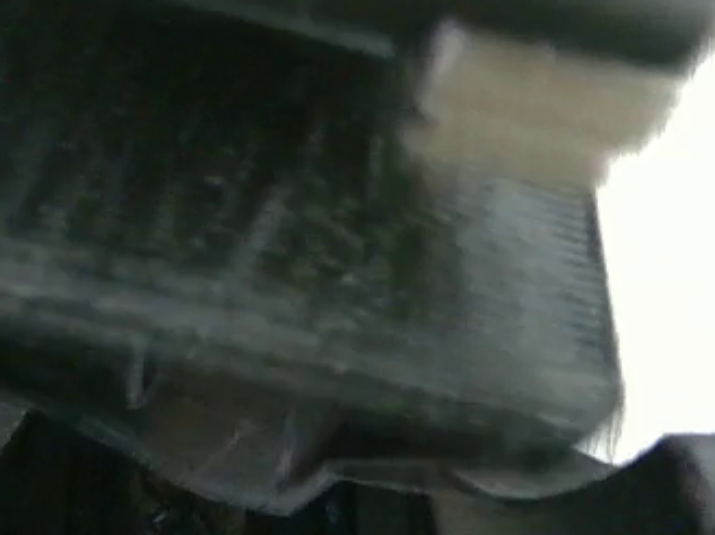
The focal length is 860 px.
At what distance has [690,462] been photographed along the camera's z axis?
3.7cm

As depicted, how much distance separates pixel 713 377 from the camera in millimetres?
172

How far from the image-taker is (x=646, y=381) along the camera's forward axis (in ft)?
0.56

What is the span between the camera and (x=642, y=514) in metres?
0.04

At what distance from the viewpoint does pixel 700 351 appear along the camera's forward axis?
170 mm

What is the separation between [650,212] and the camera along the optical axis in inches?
6.23

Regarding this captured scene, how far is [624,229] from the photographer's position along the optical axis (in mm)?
159

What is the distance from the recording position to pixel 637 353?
16.8 cm
